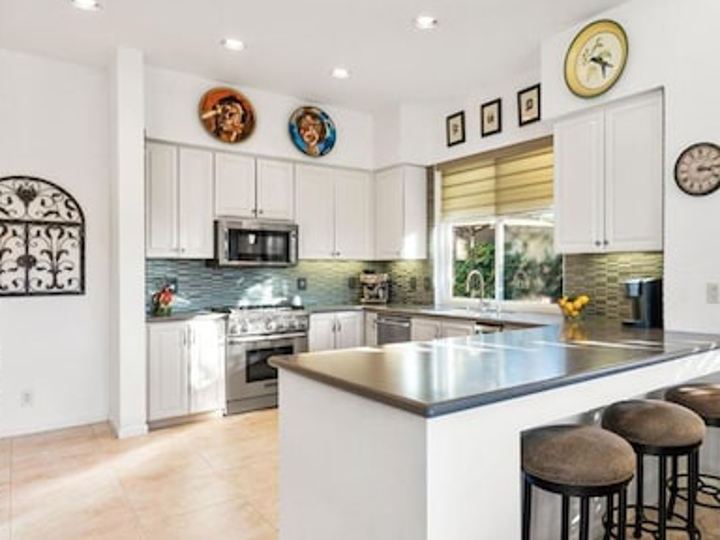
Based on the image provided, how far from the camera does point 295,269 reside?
5738 millimetres

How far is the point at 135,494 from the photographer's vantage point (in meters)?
3.35

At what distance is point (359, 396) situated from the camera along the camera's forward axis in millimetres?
1756

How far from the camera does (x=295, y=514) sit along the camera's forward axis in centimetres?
219

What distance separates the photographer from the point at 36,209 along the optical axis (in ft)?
15.2

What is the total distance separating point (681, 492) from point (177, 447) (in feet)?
10.9

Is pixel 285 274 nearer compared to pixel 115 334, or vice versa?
pixel 115 334

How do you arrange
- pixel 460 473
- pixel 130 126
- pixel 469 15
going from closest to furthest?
pixel 460 473
pixel 469 15
pixel 130 126

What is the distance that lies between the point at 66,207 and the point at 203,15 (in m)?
1.97

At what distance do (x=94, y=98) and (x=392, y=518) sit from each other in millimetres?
4424

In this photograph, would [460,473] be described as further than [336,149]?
No

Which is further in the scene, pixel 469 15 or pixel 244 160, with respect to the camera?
pixel 244 160

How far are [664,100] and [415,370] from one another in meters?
2.28

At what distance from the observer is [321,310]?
17.4 ft

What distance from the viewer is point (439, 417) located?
1.49m

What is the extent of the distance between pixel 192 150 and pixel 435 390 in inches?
157

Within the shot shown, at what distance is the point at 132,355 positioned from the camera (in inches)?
175

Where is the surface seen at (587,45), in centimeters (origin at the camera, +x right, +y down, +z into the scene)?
(147, -145, 332)

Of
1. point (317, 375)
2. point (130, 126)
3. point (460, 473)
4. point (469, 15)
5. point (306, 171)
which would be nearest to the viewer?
point (460, 473)

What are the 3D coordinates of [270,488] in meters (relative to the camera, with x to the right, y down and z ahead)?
(-0.49, 1.26, 3.29)

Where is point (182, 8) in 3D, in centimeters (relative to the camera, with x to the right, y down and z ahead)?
(-107, -164, 365)

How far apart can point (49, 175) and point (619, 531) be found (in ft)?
15.2

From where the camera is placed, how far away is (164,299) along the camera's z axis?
4.82 meters
